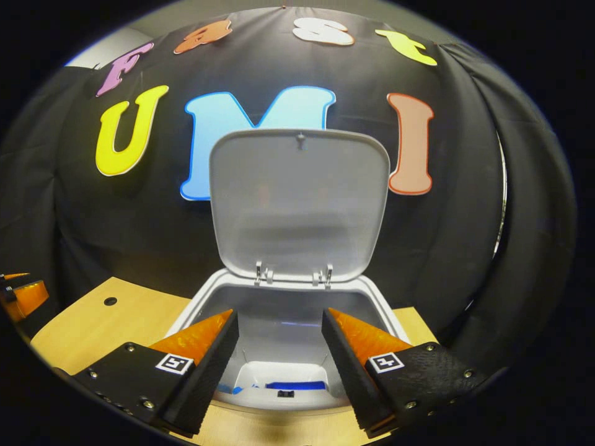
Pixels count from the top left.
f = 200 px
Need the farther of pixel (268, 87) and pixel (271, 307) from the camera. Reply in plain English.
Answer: Pixel (268, 87) is further.
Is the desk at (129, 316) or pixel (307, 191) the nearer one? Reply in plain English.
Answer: Pixel (307, 191), it seems.
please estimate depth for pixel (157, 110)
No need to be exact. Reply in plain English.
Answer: 0.33 meters from the camera.
